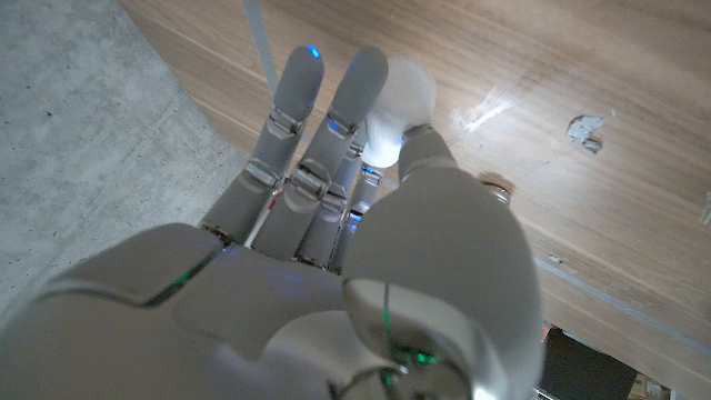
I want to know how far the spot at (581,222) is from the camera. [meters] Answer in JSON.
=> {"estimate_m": 0.240}
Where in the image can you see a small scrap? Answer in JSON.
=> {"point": [587, 130]}
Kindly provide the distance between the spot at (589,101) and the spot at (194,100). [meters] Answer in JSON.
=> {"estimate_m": 0.560}
